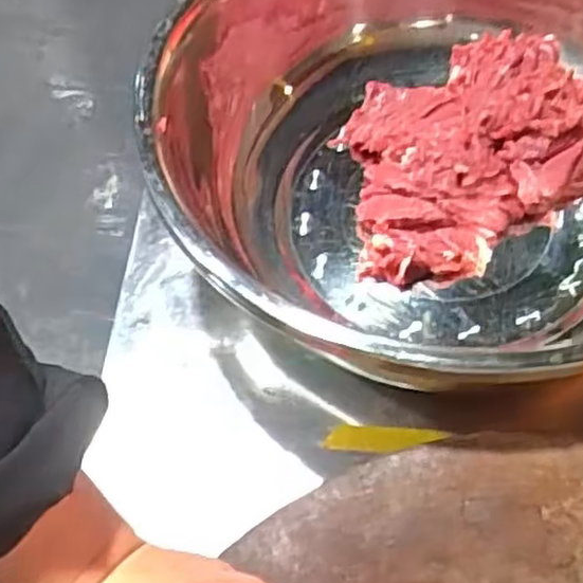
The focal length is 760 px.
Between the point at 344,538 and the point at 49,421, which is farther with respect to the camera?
the point at 344,538

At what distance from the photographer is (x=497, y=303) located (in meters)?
0.52

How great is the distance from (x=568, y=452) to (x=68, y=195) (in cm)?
147.8

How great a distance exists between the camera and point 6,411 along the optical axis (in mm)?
302

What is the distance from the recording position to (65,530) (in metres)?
0.31

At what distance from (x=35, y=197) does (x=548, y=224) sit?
1.39 m

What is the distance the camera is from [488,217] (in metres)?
0.54

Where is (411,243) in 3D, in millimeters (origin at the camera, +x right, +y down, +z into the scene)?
(83, -33, 526)

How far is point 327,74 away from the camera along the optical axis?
0.60m

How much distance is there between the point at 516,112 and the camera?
55.1 cm

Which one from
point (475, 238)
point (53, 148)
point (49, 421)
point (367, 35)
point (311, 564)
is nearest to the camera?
point (49, 421)

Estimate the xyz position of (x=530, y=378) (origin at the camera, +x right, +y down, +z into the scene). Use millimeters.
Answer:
(113, 41, 354)

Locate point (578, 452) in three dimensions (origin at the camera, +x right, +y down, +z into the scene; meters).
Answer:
(0.146, 0.082, 0.378)

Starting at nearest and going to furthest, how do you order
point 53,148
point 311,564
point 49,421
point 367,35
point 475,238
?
point 49,421 → point 311,564 → point 475,238 → point 367,35 → point 53,148

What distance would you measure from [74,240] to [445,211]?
48.39 inches

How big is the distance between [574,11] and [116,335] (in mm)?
428

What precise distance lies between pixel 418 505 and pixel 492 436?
54mm

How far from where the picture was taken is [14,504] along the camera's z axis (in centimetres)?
28.9

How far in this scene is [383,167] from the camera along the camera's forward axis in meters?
0.57

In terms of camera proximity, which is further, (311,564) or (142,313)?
(142,313)

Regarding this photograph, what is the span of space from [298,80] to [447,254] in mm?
183

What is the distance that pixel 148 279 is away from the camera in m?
0.56

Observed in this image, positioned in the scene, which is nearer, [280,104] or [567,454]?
[567,454]
